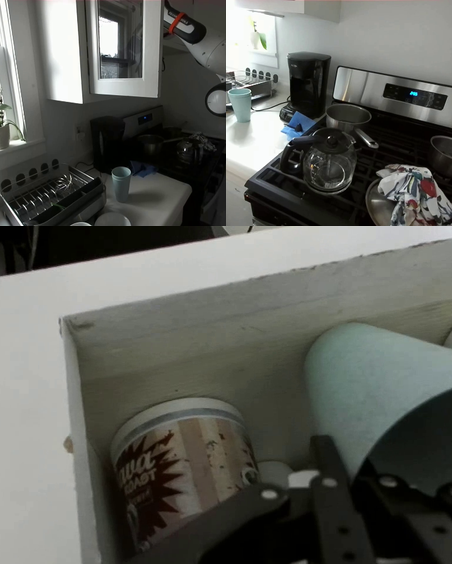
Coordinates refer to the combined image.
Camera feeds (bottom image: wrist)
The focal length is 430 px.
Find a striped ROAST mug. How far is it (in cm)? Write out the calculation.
Pixel: (195, 453)
Edge pixels: (118, 487), (250, 444)
Size in the image = sqrt((250 - 118)^2 + (487 - 444)^2) = 139 px
Real size ≈ 8.3 cm
Distance from the camera = focal length * real size / size in the image = 430 * 8.3 / 139 = 25.7 cm
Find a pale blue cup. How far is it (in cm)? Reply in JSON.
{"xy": [395, 377], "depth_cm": 16.6}
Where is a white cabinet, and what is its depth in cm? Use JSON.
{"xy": [7, 377], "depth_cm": 16.9}
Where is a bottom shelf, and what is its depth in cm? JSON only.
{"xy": [254, 371], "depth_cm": 26.2}
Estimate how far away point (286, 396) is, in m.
0.294
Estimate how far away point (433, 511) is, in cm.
10.7
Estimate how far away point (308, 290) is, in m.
0.227
